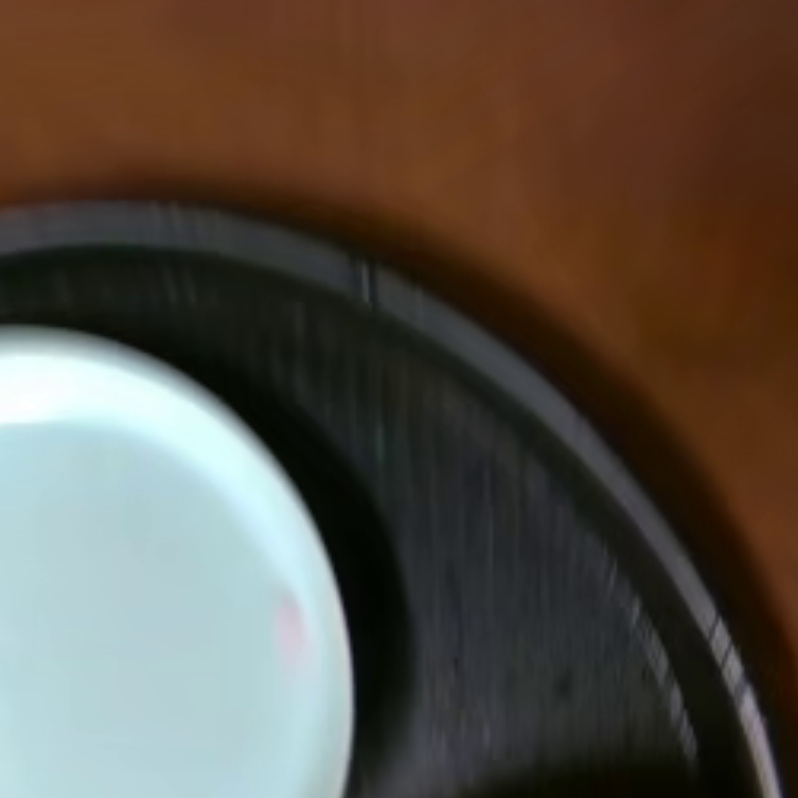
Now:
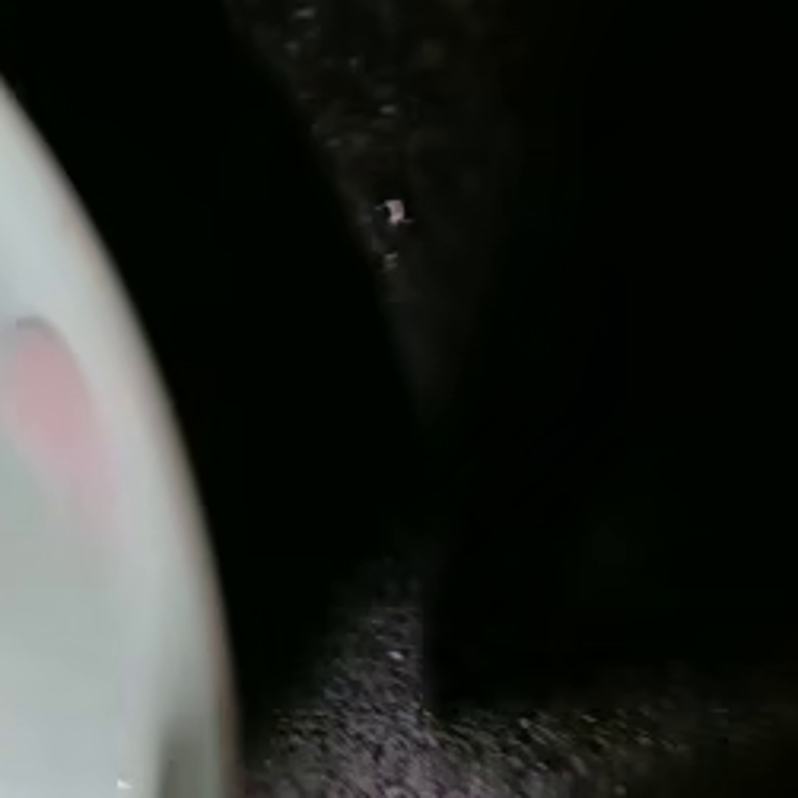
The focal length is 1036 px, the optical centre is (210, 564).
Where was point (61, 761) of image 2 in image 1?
[251, 744]
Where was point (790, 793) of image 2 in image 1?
[555, 758]
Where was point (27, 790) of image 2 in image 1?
[233, 759]
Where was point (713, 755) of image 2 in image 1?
[523, 741]
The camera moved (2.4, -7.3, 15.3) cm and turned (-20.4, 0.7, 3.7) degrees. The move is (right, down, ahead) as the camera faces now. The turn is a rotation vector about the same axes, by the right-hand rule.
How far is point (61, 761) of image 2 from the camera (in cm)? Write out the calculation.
In image 1: (251, 744)
Lens distortion: small
Corrected for the turn = (251, 744) rotated by (20.4, -0.7, -3.7) degrees = (238, 369)
Parallax in y = 369 - 761 = -392 px
Pixels from centre = 369 - 564 = -195 px
Depth = (focal length * move down - pixels from centre * move ahead) / parallax = (1036 * (-7.3) - (-195) * 15.3) / (-392) = (-7562.8 - (-2983.5)) / (-392) = -4579.3 / (-392) = 11.7 cm
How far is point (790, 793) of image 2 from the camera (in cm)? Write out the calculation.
In image 1: (555, 758)
Lens distortion: small
Corrected for the turn = (555, 758) rotated by (20.4, -0.7, -3.7) degrees = (541, 363)
Parallax in y = 363 - 793 = -430 px
Pixels from centre = 363 - 564 = -201 px
Depth = (focal length * move down - pixels from centre * move ahead) / parallax = (1036 * (-7.3) - (-201) * 15.3) / (-430) = (-7562.8 - (-3075.3)) / (-430) = -4487.5 / (-430) = 10.4 cm
